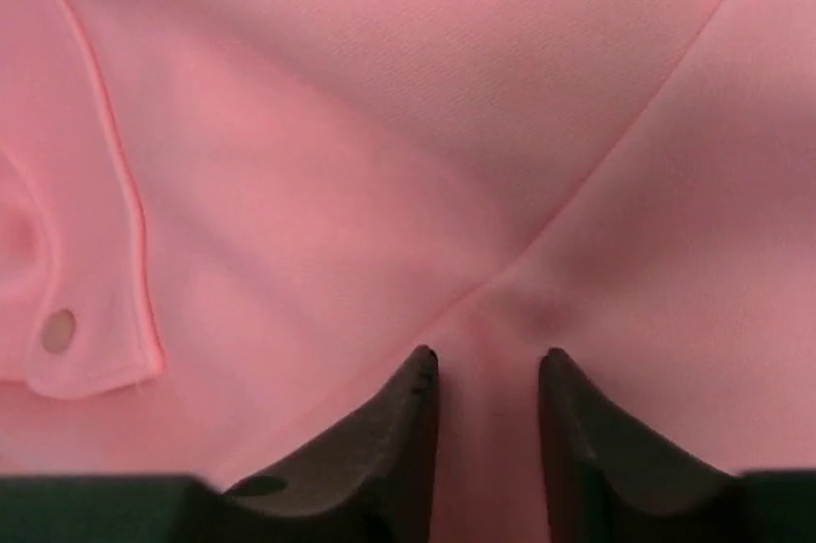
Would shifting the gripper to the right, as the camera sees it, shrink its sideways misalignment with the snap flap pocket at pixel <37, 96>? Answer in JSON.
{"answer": "no"}
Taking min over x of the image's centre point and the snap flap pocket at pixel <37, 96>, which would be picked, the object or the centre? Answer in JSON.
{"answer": "the object"}
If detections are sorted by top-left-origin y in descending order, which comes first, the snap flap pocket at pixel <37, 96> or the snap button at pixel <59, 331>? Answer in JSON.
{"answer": "the snap button"}
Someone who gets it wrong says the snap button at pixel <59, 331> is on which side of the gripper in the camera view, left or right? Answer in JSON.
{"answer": "right"}
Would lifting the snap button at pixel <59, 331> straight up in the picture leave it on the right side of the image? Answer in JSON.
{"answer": "no"}
